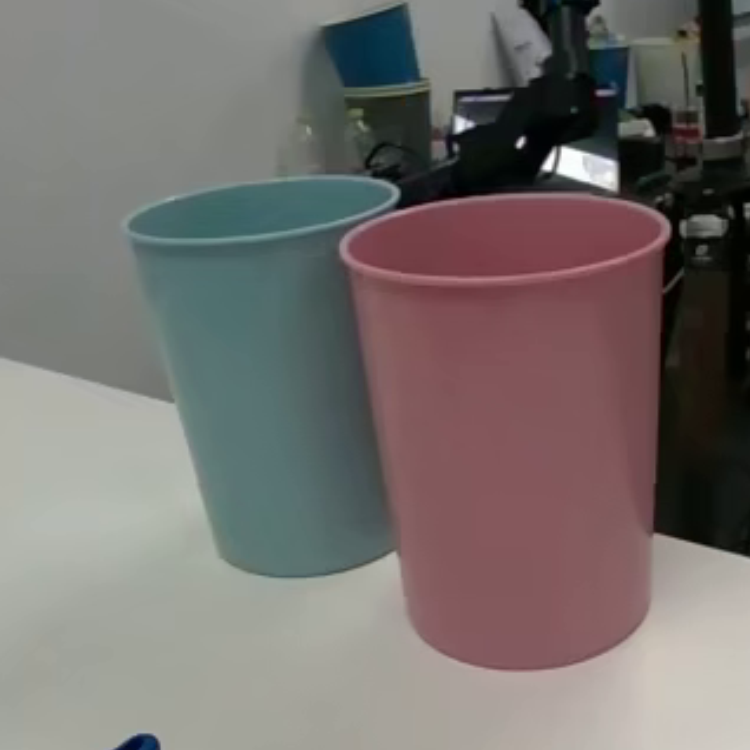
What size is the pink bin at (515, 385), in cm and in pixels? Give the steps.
Actual size ≈ 26.6 cm
Opposite edges: (505, 196), (505, 666)
Apparent size = 666 - 196 = 470 px
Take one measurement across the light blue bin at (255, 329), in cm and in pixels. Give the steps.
Actual size ≈ 26.2 cm
Opposite edges: (262, 182), (262, 571)
Apparent size = 571 - 182 = 389 px
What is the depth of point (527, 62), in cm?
262.2
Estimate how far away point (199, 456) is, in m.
0.579
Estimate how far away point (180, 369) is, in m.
0.541
